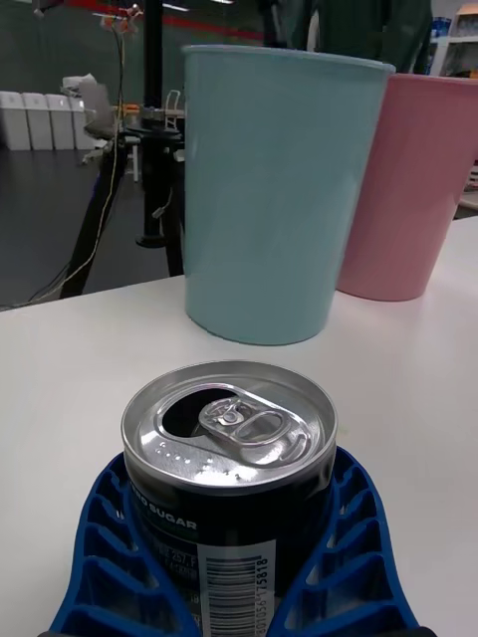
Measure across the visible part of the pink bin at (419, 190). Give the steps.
Physical size ≈ 22.0 cm
Opposite edges: (387, 300), (443, 78)
Apparent size = √((443 − 387)² + (300 − 78)²) = 229 px
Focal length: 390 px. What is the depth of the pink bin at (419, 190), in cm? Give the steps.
Distance from the camera = focal length × physical size ÷ apparent size = 390 × 22.0 ÷ 229 = 37.5 cm
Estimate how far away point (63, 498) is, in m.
0.211
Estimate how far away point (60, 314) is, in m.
0.369
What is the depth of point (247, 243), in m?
0.302
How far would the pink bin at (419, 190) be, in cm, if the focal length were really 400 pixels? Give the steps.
Distance from the camera = focal length × physical size ÷ apparent size = 400 × 22.0 ÷ 229 = 38.4 cm
